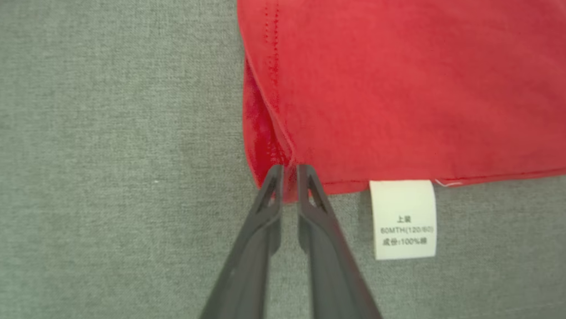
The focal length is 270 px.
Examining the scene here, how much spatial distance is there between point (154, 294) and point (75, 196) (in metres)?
0.052

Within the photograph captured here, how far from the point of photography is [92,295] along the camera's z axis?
11.3cm

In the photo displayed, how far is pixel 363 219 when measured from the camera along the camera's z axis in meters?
0.117

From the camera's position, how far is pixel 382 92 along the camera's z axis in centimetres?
11.7

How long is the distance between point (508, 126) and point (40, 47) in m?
0.213

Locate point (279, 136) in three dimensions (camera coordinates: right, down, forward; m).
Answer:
(-0.002, -0.010, 0.113)

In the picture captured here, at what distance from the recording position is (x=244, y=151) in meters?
0.113

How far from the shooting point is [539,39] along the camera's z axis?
0.395 ft

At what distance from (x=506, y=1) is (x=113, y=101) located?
18.8 cm

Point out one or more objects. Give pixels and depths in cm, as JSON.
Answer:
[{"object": "white care label", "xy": [404, 219], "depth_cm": 10.7}]

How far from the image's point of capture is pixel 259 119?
0.372ft

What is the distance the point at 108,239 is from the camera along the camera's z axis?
0.113 meters

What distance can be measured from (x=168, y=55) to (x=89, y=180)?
62 mm

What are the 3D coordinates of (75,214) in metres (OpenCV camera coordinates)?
(-0.085, 0.022, 0.111)

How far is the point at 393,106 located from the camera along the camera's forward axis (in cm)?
11.7
